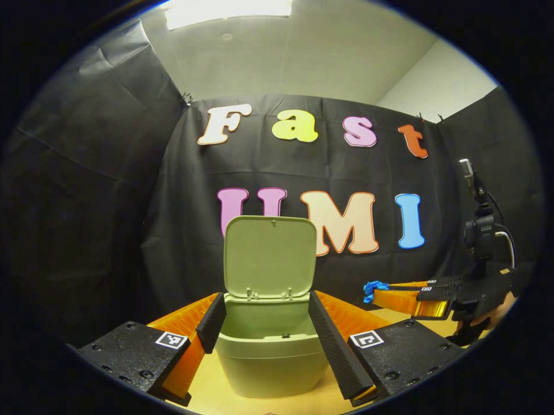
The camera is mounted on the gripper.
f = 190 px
Does the camera see the spot at pixel (214, 102) from a shorter distance than the spot at pixel (326, 233)? Return a boolean.
Answer: false
Can you measure the spot at pixel (341, 243) to the spot at pixel (381, 274)? (in mm)
Answer: roughly 268 mm
How far is the spot at pixel (326, 233) to the spot at pixel (225, 206)? (in mm)
Answer: roughly 446 mm
